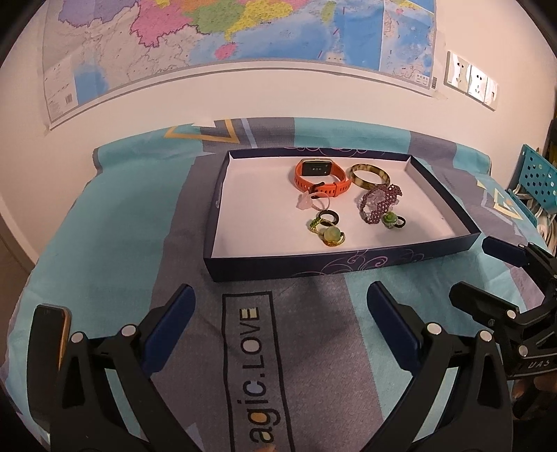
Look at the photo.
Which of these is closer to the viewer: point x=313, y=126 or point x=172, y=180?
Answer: Point x=172, y=180.
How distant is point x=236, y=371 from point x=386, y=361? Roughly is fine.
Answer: 11 cm.
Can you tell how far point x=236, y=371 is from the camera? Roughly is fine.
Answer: 12 cm.
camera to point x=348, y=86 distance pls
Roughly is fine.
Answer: 32 cm.
